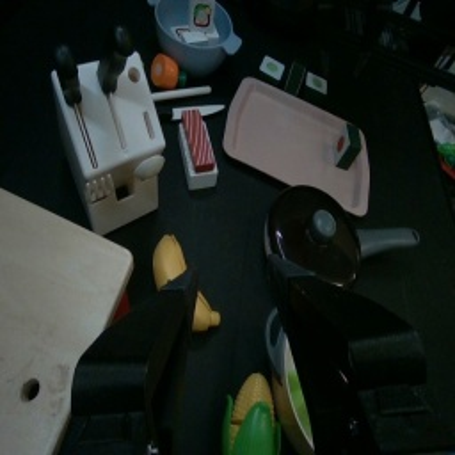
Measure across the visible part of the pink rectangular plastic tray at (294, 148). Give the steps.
Actual span ≈ 22.8 cm
Opposite edges: (228, 111), (368, 176)
Span in pixels = sqrt((368 - 228)^2 + (176 - 111)^2) = 154 px
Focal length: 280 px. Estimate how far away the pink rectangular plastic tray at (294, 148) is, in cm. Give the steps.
Distance = focal length * actual span / span in pixels = 280 * 22.8 / 154 = 41.5 cm
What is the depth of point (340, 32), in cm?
59.5
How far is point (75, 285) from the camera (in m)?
0.19
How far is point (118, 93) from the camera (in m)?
0.25
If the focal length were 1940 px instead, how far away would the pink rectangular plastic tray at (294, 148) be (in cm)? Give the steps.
Distance = focal length * actual span / span in pixels = 1940 * 22.8 / 154 = 287.2 cm
